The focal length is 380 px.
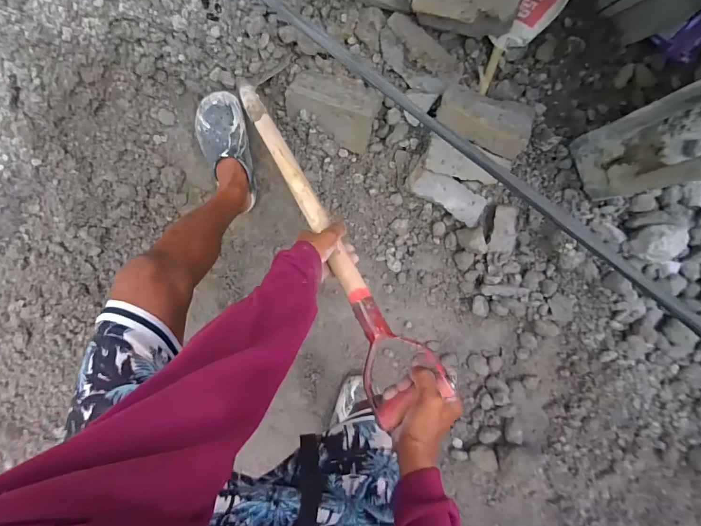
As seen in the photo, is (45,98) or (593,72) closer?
(45,98)

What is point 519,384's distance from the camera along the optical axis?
1089mm

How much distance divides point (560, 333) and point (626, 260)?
260 mm

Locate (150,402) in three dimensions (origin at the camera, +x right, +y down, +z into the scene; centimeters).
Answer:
(-12.4, 8.6, 23.4)

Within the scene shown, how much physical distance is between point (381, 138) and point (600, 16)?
54.8 cm

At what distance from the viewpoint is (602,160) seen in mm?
812

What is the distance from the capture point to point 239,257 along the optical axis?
996 millimetres

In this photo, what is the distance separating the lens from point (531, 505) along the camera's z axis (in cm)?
114.1

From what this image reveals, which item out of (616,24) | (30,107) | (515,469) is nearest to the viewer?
(30,107)

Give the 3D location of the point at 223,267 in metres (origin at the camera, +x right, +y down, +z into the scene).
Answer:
(-0.340, 0.010, 0.996)

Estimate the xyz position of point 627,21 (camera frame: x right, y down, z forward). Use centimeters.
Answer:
(60.8, -53.2, 82.6)

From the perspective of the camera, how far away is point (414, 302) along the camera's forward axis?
41.51 inches

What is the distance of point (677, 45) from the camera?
862 millimetres

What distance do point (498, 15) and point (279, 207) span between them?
0.633m

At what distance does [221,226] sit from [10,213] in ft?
1.768

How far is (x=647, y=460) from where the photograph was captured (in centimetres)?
110.3

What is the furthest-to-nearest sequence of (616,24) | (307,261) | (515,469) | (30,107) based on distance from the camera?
1. (515,469)
2. (616,24)
3. (30,107)
4. (307,261)

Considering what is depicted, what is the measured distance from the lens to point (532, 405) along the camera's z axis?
1.099 metres

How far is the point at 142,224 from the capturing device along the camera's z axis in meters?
0.944

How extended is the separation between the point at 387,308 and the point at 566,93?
2.261ft

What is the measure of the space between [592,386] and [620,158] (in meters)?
0.634

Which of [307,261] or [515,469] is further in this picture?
[515,469]

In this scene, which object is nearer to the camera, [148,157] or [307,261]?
[307,261]
